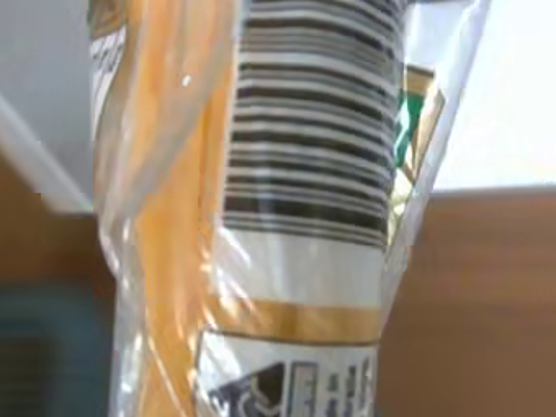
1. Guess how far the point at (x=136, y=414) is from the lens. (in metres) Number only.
0.067
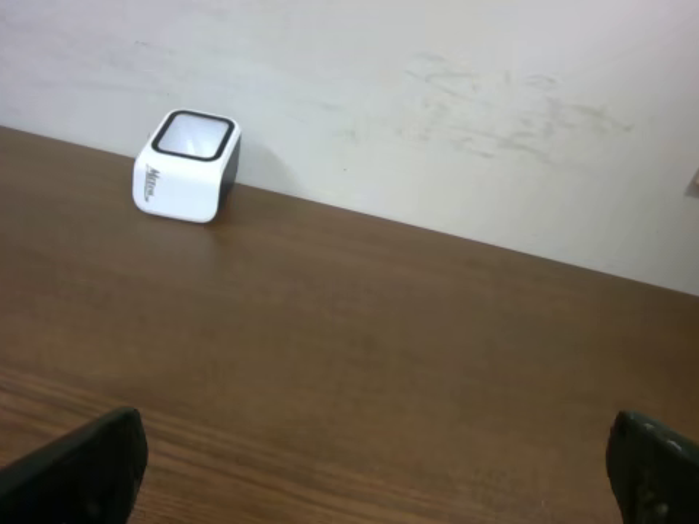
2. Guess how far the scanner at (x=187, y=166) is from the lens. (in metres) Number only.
0.507
